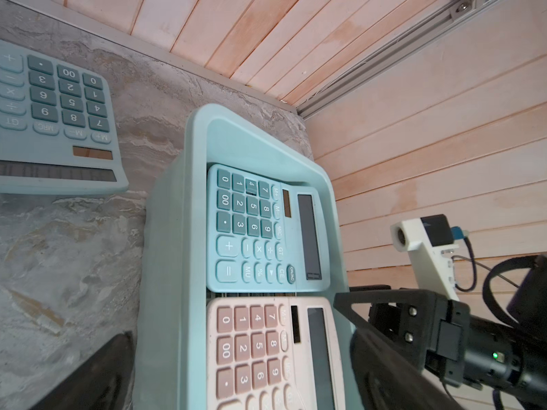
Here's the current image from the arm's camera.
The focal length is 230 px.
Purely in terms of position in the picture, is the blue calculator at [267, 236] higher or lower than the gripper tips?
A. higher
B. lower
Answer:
A
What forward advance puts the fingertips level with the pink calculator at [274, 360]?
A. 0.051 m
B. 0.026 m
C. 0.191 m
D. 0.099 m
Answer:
A
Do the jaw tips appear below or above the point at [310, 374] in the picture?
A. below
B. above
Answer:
B
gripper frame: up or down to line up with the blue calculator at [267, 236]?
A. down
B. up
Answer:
A
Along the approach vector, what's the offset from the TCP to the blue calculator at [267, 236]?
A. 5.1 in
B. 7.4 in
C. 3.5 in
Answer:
A
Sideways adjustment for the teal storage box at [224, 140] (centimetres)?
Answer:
left by 1.5 cm
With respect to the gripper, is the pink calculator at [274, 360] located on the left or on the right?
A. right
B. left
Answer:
A
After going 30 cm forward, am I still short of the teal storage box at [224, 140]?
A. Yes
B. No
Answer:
B
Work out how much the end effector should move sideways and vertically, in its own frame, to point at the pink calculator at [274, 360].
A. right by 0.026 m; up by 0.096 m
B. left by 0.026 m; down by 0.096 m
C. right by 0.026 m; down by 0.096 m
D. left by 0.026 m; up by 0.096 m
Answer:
C
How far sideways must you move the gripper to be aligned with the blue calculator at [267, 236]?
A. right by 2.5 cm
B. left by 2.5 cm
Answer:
A
